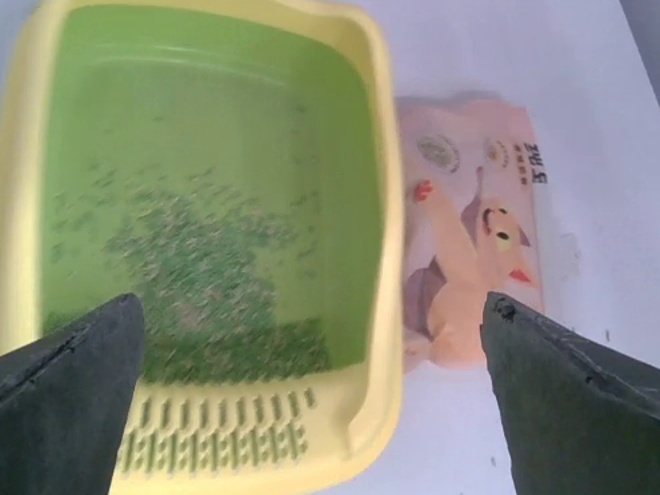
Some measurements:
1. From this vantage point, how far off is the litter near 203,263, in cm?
47.7 centimeters.
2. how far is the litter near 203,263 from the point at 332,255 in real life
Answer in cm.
11.8 centimeters.
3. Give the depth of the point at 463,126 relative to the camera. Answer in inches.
22.1 inches.
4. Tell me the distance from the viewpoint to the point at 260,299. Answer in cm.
48.8 centimeters.
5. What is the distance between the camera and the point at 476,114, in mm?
577 millimeters.
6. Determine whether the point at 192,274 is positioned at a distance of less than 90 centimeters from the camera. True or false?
True.
